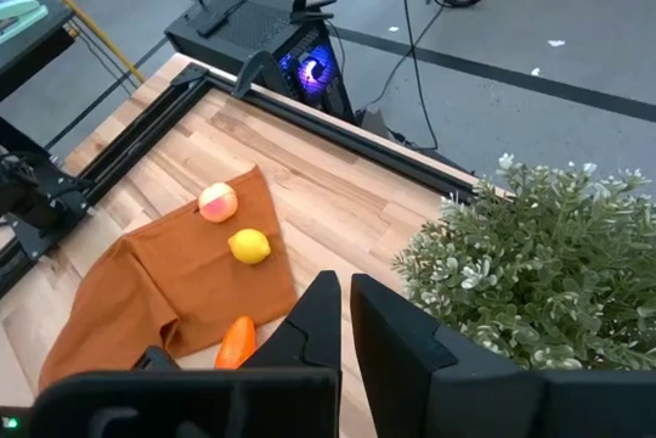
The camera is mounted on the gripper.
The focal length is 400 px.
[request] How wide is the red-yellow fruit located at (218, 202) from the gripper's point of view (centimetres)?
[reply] 5.2 centimetres
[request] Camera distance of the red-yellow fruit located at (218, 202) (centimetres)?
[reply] 53.3 centimetres
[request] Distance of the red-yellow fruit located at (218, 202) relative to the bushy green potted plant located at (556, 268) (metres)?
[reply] 0.411 metres
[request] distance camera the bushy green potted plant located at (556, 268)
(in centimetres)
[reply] 20.5 centimetres
